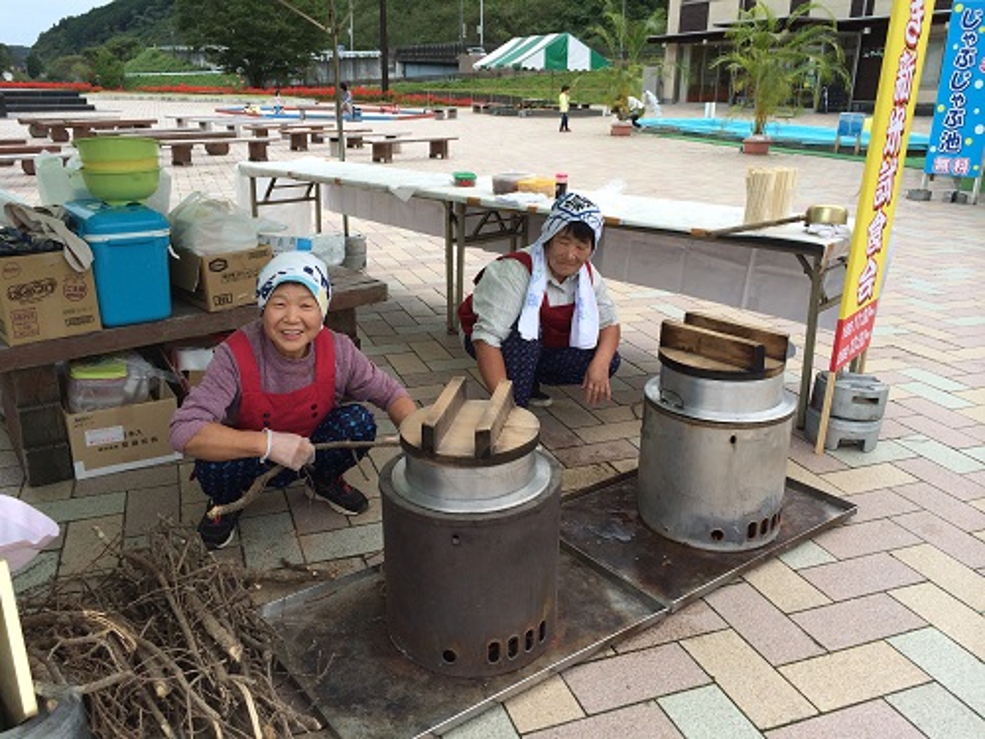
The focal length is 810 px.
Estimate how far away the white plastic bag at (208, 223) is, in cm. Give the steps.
Edge pixels: (170, 223), (256, 224)
True size ≈ 37.5 cm
Size in the image = √((256 - 170)² + (224 - 223)²) = 86 px
Distance from the camera = focal length × true size / size in the image = 810 × 37.5 / 86 = 353.2 cm
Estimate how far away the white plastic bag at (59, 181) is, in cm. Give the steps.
Edge pixels: (39, 197), (91, 197)
True size ≈ 23.5 cm
Size in the image = 91 - 39 = 52 px
Distance from the camera = focal length × true size / size in the image = 810 × 23.5 / 52 = 366.1 cm
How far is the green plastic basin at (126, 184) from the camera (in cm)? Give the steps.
Edge pixels: (85, 186), (159, 185)
True size ≈ 29.6 cm
Size in the image = √((159 - 85)² + (186 - 185)²) = 74 px
Distance from the camera = focal length × true size / size in the image = 810 × 29.6 / 74 = 324.0 cm
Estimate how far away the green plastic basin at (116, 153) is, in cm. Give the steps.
Edge pixels: (78, 152), (158, 152)
True size ≈ 31.7 cm
Size in the image = 158 - 78 = 80 px
Distance from the camera = focal length × true size / size in the image = 810 × 31.7 / 80 = 321.0 cm
